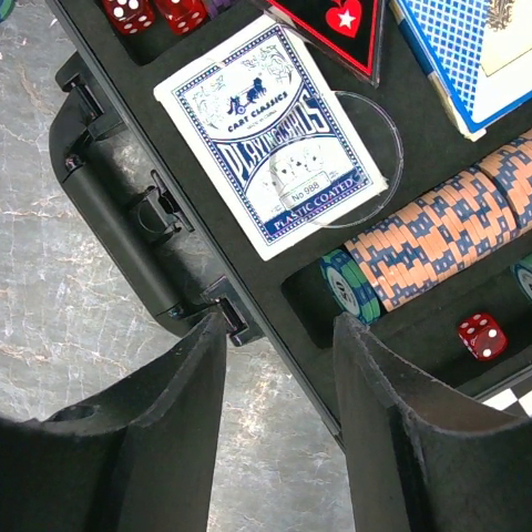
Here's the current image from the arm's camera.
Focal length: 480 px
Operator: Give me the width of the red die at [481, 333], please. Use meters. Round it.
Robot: Approximately 0.02 meters
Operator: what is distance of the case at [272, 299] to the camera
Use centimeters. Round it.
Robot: Approximately 23 centimeters
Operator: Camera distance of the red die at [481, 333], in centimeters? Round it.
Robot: Approximately 24 centimeters
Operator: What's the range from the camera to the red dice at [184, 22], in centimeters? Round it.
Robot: Approximately 22 centimeters
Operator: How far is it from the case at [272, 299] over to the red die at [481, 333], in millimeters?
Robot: Approximately 107 millimeters
